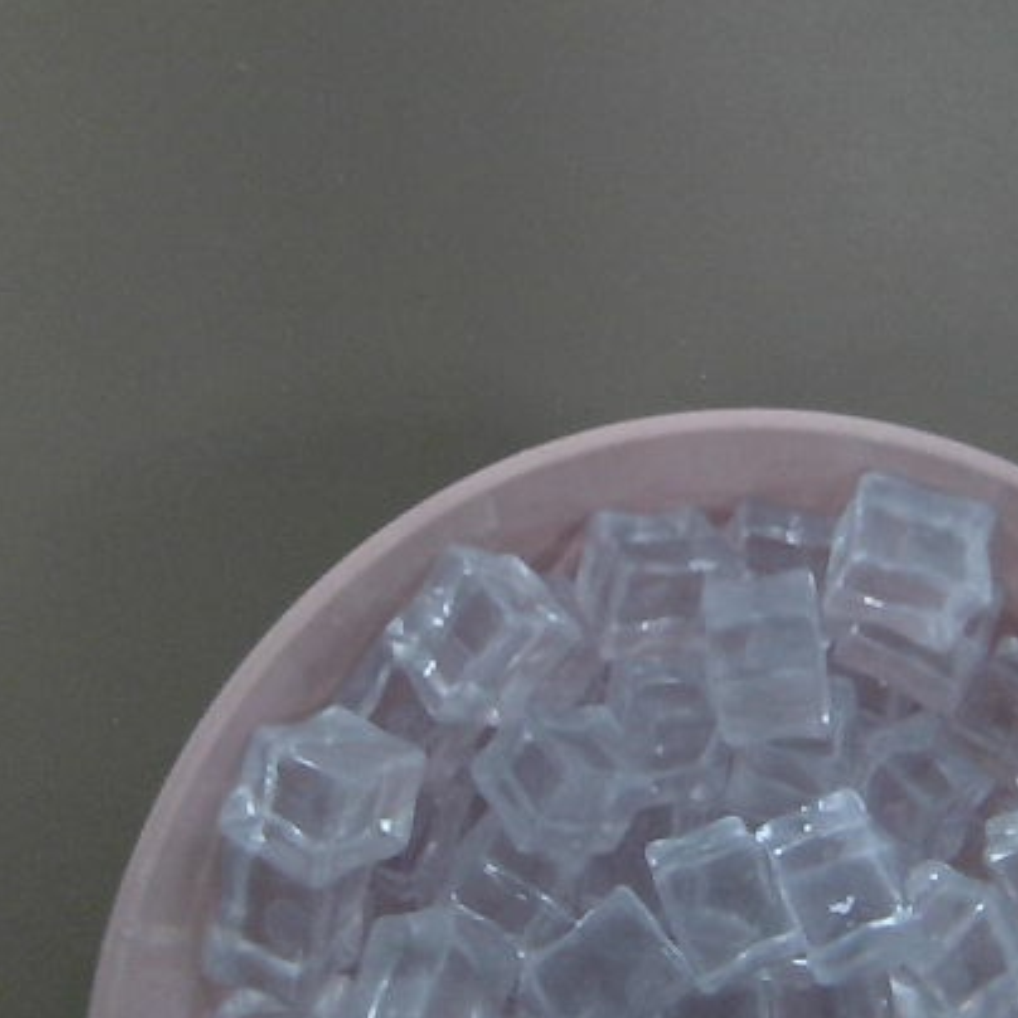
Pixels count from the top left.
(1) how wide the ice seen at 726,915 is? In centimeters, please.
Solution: approx. 2.1cm
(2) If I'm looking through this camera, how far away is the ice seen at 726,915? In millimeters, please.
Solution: approx. 208mm
